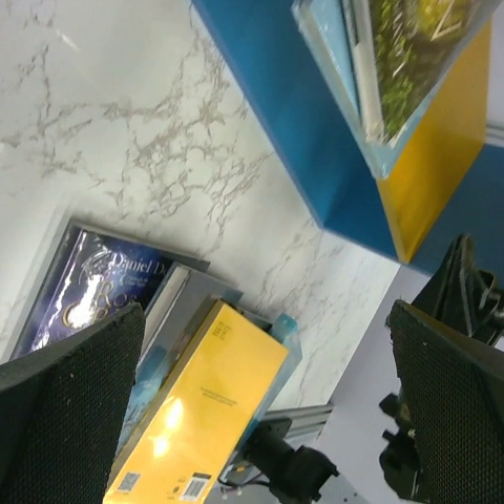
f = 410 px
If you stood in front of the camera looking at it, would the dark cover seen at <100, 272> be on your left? No
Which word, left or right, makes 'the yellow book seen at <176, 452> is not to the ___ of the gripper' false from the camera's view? Left
